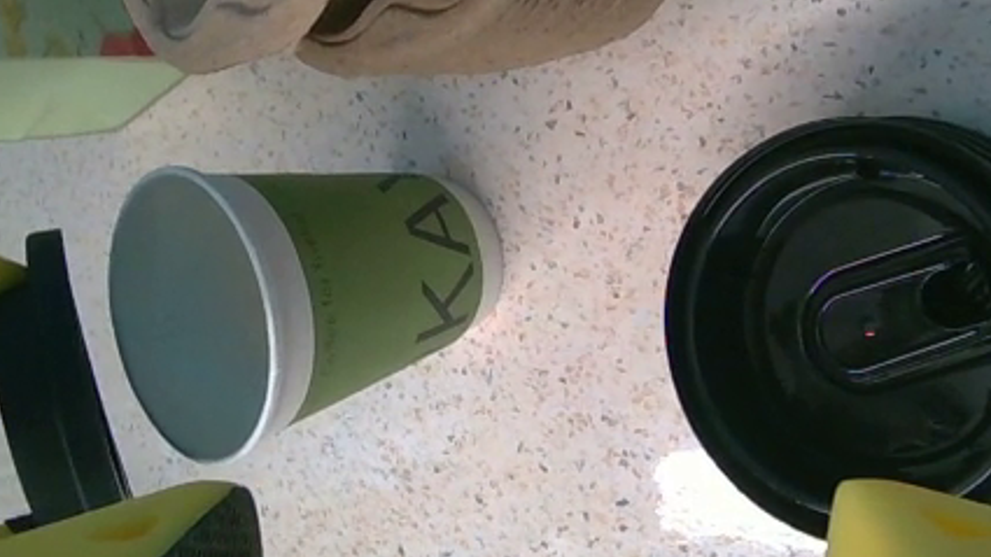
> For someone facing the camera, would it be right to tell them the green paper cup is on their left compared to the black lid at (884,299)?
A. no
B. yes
A. no
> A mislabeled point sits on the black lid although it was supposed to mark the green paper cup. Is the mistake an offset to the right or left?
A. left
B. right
B. right
